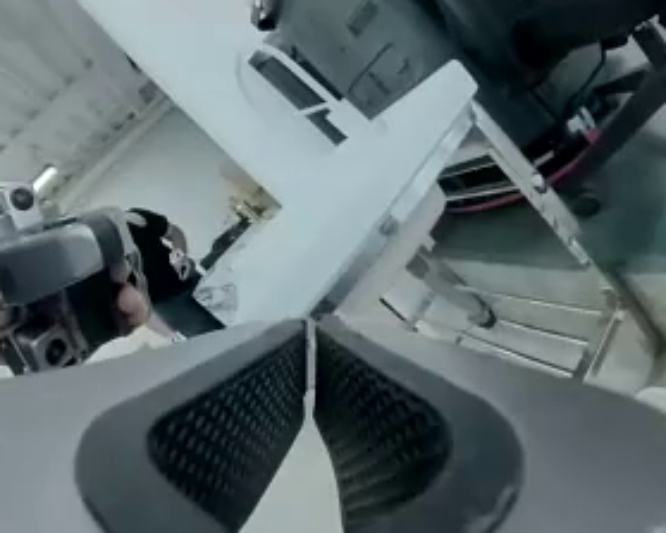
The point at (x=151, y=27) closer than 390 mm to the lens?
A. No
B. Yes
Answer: A
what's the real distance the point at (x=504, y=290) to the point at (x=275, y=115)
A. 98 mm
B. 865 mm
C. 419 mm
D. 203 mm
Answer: B
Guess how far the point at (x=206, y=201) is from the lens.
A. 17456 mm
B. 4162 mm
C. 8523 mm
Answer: B
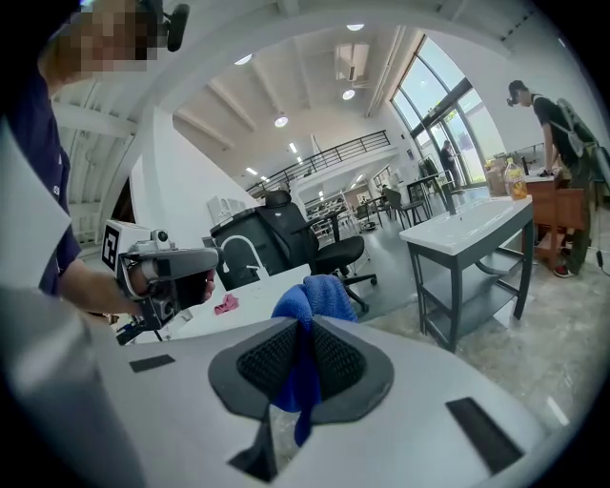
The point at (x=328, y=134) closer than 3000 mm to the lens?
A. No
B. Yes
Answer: A
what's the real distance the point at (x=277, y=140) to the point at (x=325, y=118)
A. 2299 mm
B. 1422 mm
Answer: A
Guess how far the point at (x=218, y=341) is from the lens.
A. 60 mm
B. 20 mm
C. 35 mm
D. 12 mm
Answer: A
